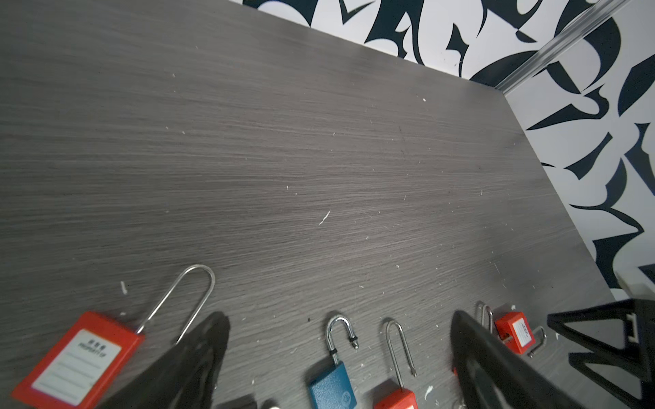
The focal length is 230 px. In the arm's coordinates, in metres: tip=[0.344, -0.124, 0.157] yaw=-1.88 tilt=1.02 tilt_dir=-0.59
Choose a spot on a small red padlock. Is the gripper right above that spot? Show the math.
Small red padlock: at (403, 394)
Spot straight below the gripper: (268, 327)
Offset right in the picture ≈ 0.136 m
Offset up in the picture ≈ -0.055 m
Picture right, in the arm's axes = (cos(yaw), sin(yaw)) = (cos(-1.88), sin(-1.88)) = (-0.304, -0.953)
Picture up, in the arm's axes = (-sin(yaw), cos(yaw)) = (0.953, -0.304)
Move = offset right × picture right + offset up × picture up = 0.136 × (-0.304, -0.953) + (-0.055) × (0.953, -0.304) = (-0.094, -0.113) m
Target = tip + move = (0.344, -0.124) + (-0.094, -0.113) = (0.250, -0.237) m
Distance to move = √((-0.094)² + (-0.113)²) = 0.147 m
Lined up (within 0.02 m)? 0.147 ≥ 0.02, so no
